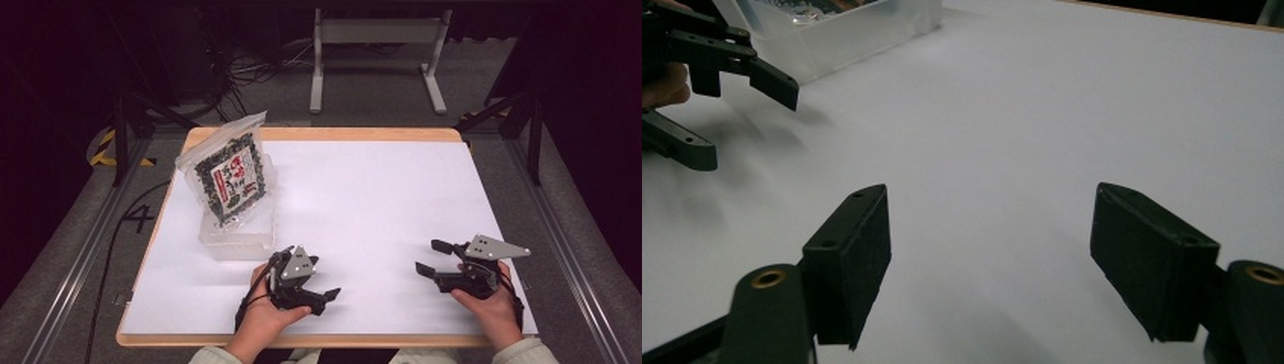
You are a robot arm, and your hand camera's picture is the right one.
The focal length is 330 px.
the depth at pixel <1110, 343>?
The camera is 12.7 cm from pixel <1110, 343>.
quick q: pixel <1060, 149> farther from cam than the box at <847, 37>?
No.
distance camera pixel <1015, 91>
That's 27.7 cm.
Who is nearer to the camera, pixel <1037, 203> or pixel <855, 30>?
Pixel <1037, 203> is in front.
Can you tell if pixel <1013, 239> is more than 36 cm away from the camera?
No.
If I'm looking through this camera, how far away is pixel <878, 205>?
About 8.7 cm.
